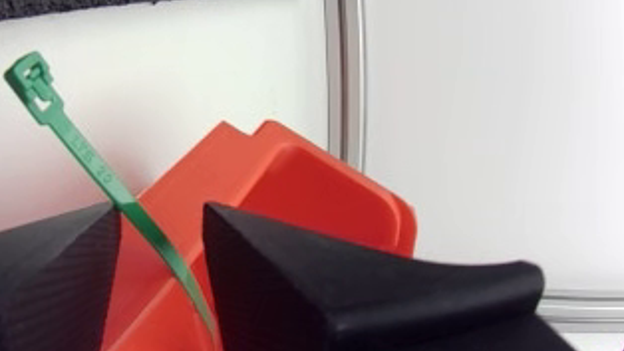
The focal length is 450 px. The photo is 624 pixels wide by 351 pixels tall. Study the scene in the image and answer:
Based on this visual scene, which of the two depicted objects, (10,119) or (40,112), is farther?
(10,119)

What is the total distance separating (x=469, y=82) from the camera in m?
0.49

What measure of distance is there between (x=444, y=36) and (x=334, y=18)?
0.13 meters

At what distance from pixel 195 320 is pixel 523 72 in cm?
41.7

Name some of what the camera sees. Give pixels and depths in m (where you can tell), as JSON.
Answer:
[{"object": "red box", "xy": [316, 205], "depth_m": 0.193}, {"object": "green cable tie", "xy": [72, 145]}]

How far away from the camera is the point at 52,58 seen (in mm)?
140

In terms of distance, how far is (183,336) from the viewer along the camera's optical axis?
0.26 meters

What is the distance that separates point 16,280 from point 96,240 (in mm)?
35

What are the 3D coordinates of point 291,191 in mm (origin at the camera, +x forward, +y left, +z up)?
(192, 9, -7)

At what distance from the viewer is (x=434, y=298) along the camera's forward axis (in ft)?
0.16

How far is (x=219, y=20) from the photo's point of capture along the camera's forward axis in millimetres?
252

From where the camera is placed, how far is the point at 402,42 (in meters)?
0.49

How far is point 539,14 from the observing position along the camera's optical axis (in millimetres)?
434

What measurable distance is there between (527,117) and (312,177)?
39.3cm

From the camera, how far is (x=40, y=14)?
131 mm

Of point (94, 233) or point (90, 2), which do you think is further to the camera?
point (90, 2)

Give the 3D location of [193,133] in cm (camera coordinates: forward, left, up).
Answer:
(24.4, 6.5, 2.3)

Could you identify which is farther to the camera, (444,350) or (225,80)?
(225,80)
